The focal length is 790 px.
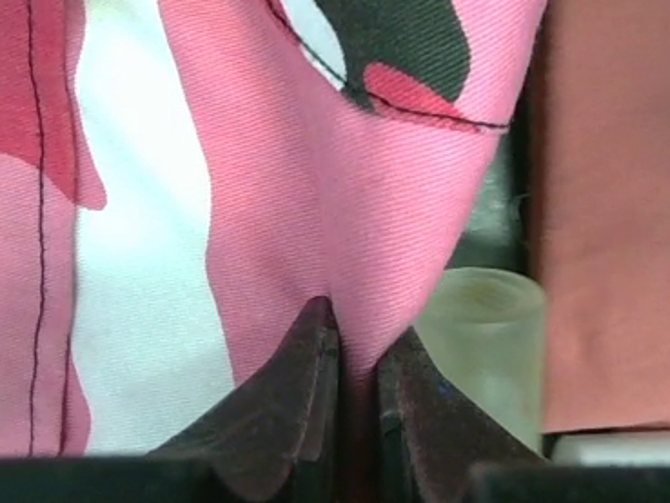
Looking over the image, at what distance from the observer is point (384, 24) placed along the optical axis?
0.107 m

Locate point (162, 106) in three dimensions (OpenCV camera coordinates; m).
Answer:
(-0.033, -0.028, 0.154)

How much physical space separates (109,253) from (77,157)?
0.068 ft

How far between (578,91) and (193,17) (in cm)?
9.1

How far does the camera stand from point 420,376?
0.105m

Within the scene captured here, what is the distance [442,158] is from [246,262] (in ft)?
0.197

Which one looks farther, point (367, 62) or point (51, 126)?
point (51, 126)

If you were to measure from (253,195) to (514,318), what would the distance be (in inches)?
3.13

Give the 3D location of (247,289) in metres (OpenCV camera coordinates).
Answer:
(-0.017, 0.008, 0.159)

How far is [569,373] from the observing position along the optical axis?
21.2 cm

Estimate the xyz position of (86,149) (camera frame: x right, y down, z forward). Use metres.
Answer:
(-0.049, -0.020, 0.158)

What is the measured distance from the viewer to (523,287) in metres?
0.200

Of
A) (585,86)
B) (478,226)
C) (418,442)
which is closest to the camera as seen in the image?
(418,442)

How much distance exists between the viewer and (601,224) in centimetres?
19.6

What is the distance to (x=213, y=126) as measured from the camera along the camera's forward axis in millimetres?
151

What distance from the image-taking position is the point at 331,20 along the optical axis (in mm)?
114

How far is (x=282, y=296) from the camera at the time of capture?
0.153 m

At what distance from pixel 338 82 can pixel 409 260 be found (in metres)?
0.028

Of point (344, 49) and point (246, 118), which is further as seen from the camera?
point (246, 118)

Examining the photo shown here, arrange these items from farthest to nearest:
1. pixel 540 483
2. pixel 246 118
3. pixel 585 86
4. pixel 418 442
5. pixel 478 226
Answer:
1. pixel 478 226
2. pixel 585 86
3. pixel 246 118
4. pixel 418 442
5. pixel 540 483

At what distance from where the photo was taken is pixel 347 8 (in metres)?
0.111

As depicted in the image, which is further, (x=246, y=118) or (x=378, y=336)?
(x=246, y=118)

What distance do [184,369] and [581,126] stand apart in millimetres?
108
